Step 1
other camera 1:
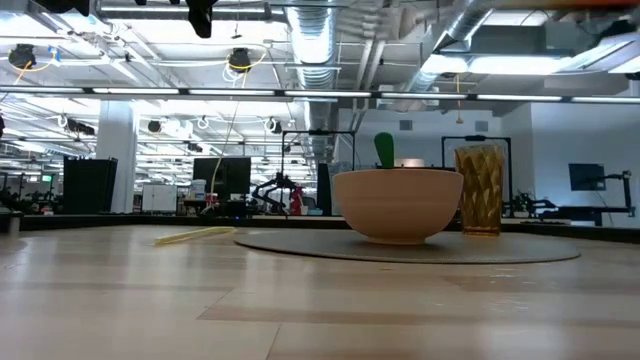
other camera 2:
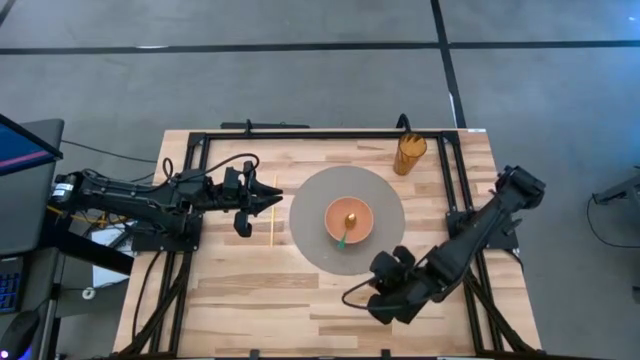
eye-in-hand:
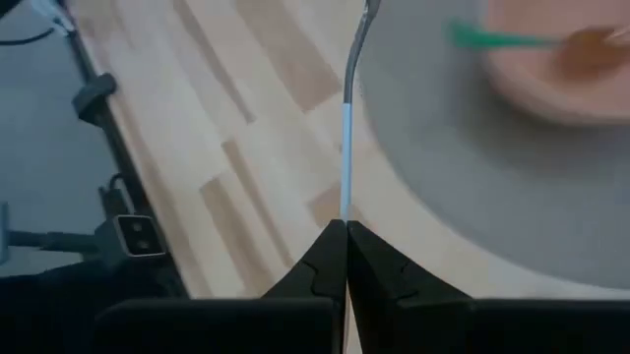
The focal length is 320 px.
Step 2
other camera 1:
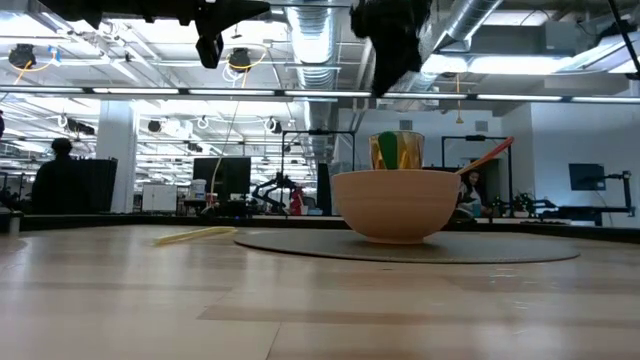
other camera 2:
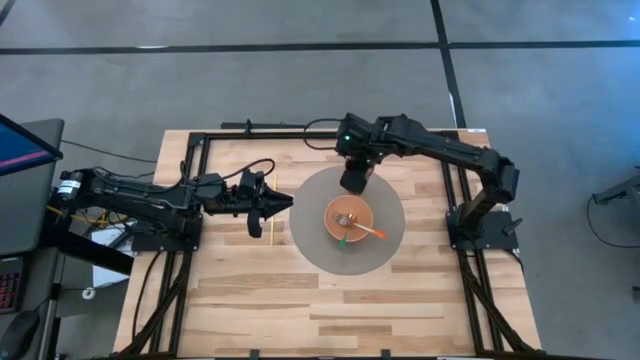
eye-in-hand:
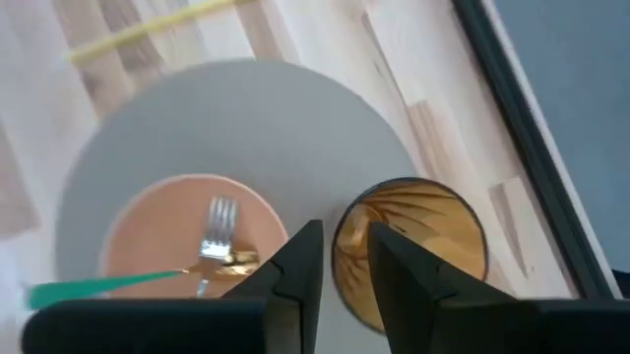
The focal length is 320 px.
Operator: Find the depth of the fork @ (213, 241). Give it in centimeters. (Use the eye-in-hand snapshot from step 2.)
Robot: 29.6 centimetres
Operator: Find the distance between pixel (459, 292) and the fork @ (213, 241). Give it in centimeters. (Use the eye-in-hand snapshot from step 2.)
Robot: 26.8 centimetres
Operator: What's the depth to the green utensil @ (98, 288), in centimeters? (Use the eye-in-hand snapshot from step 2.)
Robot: 23.3 centimetres
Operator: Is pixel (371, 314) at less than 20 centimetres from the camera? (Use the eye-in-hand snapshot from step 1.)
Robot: Yes
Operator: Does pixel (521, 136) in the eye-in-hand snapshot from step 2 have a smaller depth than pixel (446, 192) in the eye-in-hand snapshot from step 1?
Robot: No
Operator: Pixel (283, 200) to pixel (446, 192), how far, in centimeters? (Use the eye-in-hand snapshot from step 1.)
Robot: 15.2 centimetres
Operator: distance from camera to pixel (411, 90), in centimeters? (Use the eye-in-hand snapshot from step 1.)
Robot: 28.8 centimetres
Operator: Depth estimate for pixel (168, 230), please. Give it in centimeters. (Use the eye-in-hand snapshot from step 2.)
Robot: 28.9 centimetres
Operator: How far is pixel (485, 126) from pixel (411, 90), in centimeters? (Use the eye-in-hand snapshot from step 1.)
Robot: 7.1 centimetres
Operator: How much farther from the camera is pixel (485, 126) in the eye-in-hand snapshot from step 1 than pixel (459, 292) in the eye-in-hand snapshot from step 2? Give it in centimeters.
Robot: 21.6 centimetres
